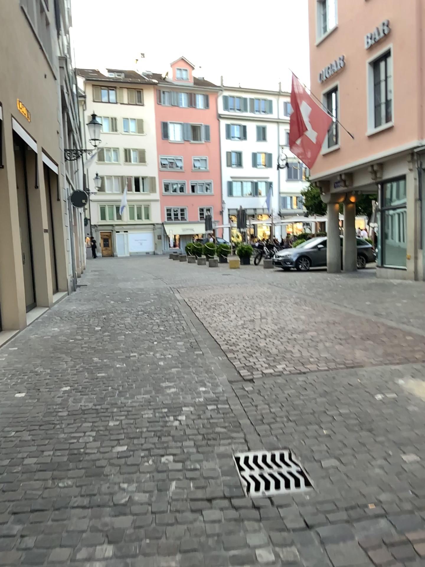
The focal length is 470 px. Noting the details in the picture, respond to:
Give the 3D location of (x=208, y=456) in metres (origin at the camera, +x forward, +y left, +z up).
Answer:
(2.95, 0.02, -1.12)

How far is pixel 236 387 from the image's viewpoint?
4293mm

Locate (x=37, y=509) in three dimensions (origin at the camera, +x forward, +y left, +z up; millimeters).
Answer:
(2344, 864, -1152)

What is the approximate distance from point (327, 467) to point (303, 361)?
2218mm

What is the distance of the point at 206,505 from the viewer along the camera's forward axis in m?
2.38

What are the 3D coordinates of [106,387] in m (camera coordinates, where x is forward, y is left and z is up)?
(4.33, 0.97, -1.01)

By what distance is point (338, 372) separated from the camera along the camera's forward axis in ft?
14.9

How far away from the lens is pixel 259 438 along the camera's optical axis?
3207mm

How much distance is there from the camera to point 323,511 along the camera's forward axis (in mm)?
2311

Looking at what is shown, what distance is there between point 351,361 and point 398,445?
1.92m

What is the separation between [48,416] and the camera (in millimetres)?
3641

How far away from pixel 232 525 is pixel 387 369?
2787mm

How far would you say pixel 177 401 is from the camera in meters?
3.97

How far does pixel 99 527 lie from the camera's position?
7.20 ft

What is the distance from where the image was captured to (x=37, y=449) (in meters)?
3.03

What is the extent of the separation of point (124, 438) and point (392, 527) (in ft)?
5.82
